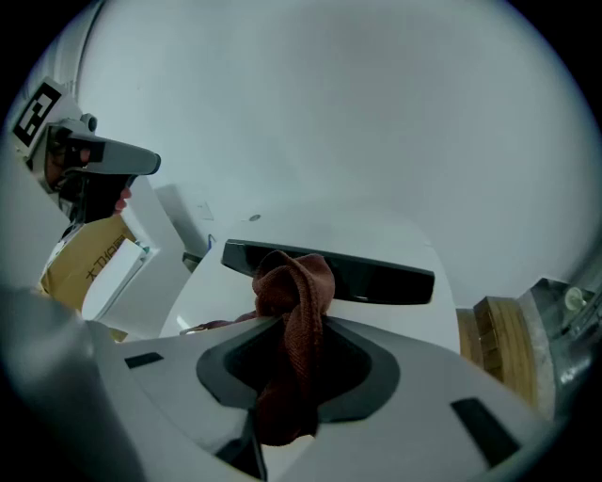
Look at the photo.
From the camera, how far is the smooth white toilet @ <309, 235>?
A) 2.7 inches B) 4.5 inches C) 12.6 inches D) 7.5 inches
D) 7.5 inches

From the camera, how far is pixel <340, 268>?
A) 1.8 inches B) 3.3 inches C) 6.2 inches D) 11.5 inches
C) 6.2 inches

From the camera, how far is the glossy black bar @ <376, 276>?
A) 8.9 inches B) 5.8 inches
B) 5.8 inches

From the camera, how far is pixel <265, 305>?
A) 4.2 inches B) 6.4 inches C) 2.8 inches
A) 4.2 inches

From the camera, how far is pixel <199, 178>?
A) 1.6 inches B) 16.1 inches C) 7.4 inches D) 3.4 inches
B) 16.1 inches

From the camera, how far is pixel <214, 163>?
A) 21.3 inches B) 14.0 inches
B) 14.0 inches

